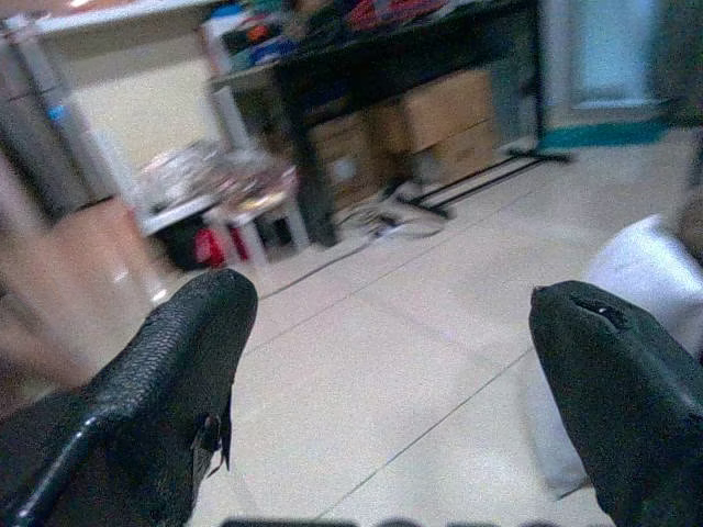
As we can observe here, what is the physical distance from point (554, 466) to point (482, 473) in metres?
0.125

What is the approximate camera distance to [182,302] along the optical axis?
0.081 meters

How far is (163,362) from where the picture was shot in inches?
2.50

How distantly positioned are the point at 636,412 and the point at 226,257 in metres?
1.769

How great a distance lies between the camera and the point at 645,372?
0.217 ft

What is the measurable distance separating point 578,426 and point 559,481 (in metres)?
0.763

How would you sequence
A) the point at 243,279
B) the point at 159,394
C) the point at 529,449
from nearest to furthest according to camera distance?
the point at 159,394
the point at 243,279
the point at 529,449

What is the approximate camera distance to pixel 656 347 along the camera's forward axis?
2.70 inches

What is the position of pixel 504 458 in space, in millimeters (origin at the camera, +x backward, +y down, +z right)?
(-801, 349, 264)

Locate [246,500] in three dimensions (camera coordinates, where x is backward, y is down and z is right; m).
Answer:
(-0.849, 0.451, -0.211)

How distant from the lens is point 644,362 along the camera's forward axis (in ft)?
0.219

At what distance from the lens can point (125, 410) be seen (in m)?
0.058

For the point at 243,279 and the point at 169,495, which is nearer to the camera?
the point at 169,495

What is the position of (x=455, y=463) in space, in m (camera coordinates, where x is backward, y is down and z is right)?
(-0.815, 0.365, 0.179)

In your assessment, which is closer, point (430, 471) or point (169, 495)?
point (169, 495)

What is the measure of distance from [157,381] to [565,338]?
0.072 m

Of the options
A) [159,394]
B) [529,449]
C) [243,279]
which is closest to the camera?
[159,394]

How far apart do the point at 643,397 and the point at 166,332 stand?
0.238ft

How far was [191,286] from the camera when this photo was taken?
96mm

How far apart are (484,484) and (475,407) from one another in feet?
0.544

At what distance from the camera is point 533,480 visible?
75.4 cm

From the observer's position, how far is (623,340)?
0.072 m

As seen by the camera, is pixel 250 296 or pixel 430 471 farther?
pixel 430 471
